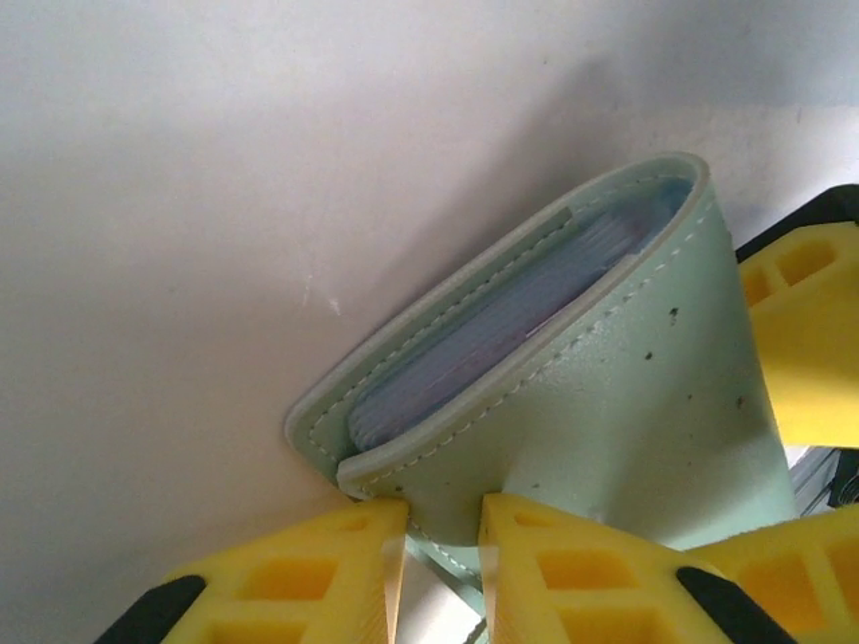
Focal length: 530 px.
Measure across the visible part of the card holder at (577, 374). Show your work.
Real size ≈ 7.9 cm
Edges: (304, 456), (749, 331)
Size in the image = √((749 − 304)² + (456 − 331)²) = 462 px
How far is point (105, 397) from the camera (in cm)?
6.3
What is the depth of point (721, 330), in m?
0.089
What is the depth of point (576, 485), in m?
0.090
